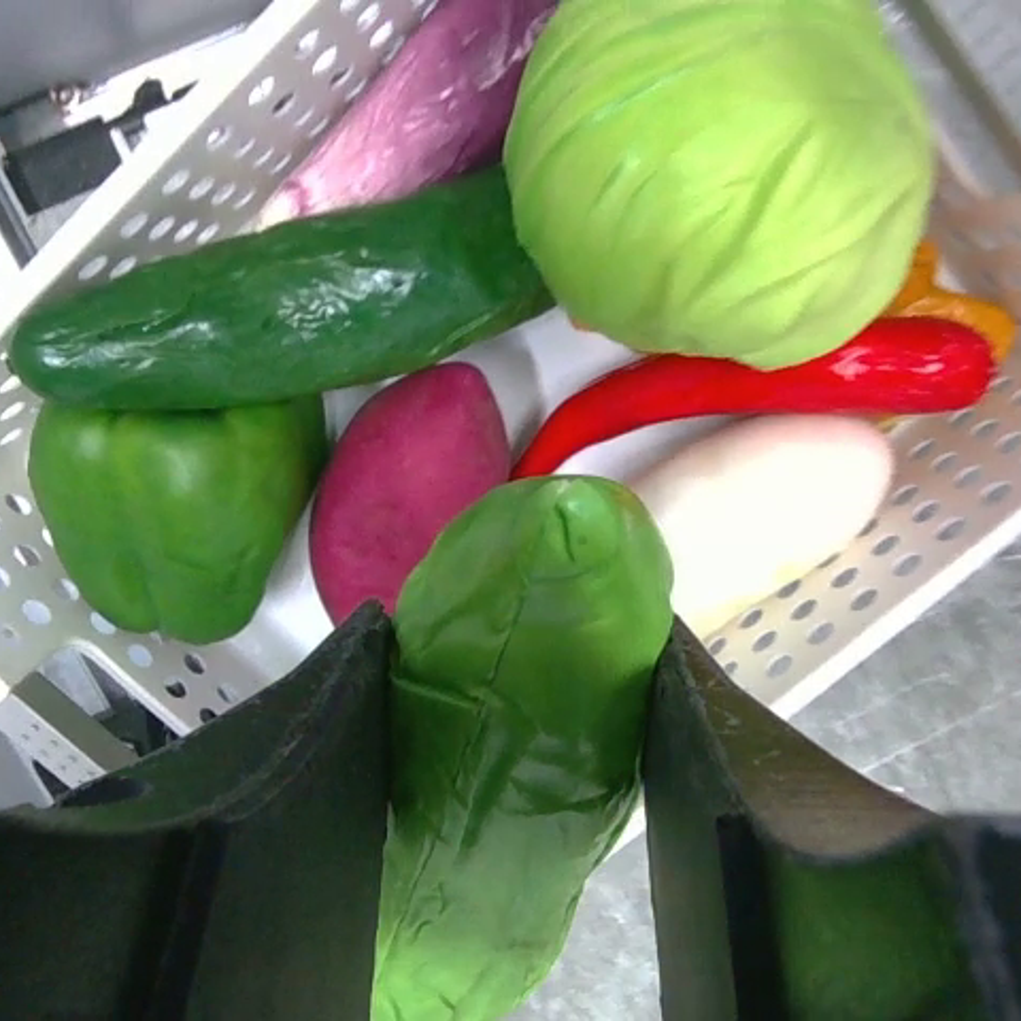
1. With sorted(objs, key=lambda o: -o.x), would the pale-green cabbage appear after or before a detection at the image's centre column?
before
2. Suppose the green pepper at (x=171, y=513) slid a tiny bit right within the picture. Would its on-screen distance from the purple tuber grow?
no
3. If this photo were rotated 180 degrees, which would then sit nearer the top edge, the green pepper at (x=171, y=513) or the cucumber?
the green pepper
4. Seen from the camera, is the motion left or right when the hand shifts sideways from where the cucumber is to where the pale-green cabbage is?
right
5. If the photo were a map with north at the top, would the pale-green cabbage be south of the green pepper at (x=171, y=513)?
no
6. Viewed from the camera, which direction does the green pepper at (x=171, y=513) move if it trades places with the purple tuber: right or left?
right
